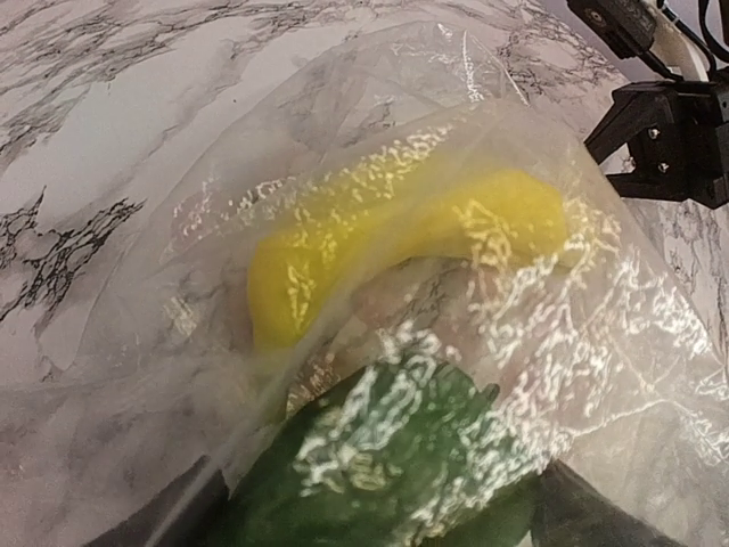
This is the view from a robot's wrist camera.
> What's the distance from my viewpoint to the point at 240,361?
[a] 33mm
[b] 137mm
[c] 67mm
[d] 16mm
b
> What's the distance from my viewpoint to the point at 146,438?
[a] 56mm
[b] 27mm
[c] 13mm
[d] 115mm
d
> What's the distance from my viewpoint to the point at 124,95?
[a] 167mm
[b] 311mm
a
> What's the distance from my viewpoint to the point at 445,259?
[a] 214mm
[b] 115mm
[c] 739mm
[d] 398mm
b
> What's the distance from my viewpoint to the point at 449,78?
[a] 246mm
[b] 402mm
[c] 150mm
a
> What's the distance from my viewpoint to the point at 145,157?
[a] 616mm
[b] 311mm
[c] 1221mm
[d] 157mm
d
